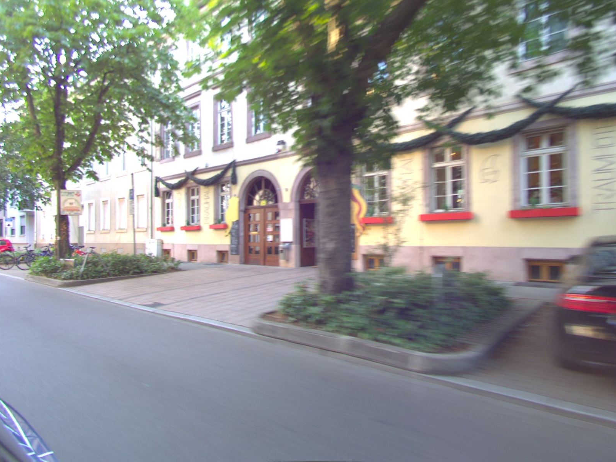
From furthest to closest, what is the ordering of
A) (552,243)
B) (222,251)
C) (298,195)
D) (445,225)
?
(222,251), (298,195), (445,225), (552,243)

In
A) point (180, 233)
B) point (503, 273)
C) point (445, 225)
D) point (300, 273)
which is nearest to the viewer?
point (503, 273)

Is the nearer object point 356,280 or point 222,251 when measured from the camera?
point 356,280

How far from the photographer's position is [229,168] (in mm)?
17109

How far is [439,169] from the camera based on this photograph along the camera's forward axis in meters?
11.4

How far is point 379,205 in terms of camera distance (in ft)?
27.8

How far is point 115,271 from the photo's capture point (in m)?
13.5

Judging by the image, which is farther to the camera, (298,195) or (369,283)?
(298,195)

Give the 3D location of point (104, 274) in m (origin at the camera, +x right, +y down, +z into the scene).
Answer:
(-6.85, 1.41, 13.14)

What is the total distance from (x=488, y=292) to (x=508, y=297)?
0.85 metres

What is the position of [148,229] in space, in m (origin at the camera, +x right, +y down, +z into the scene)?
(-9.06, -0.10, 22.05)

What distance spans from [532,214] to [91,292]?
11.7 metres

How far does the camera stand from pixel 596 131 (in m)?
8.35

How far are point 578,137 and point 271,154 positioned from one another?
33.7 ft

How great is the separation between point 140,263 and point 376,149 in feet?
35.7

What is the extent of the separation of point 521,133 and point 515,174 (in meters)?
1.00

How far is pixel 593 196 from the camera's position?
8.40 m

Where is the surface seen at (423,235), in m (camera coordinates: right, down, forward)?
(3.35, 0.13, 11.07)

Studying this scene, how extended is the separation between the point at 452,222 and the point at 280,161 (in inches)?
284

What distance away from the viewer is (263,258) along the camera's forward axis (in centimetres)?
1599

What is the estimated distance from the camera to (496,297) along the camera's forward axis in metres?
6.07

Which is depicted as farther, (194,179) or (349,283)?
(194,179)

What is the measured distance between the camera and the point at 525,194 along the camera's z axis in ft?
31.1
